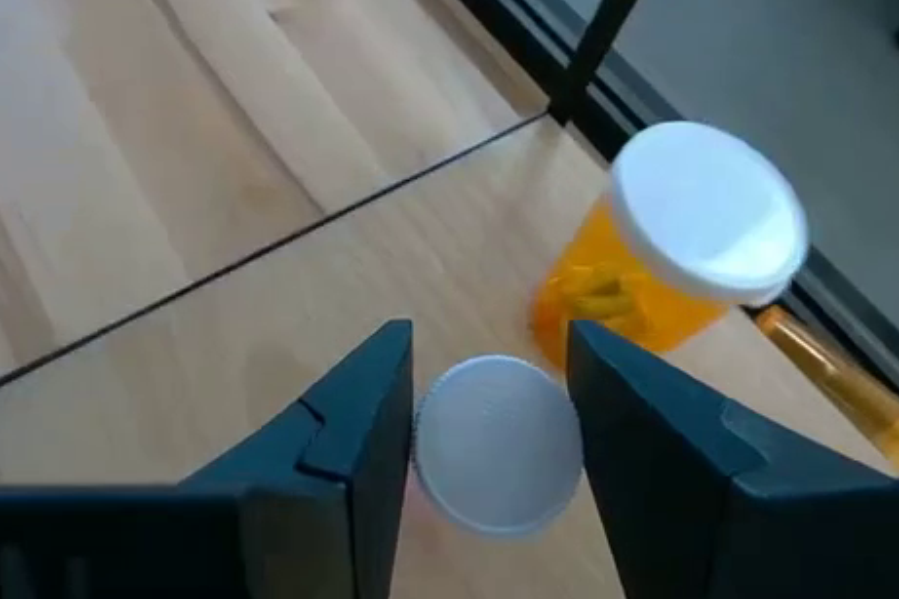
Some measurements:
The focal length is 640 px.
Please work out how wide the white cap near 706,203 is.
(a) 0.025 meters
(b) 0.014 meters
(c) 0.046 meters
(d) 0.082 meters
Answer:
(c) 0.046 meters
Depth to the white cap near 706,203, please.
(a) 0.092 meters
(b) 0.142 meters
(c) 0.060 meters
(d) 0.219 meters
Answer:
(b) 0.142 meters
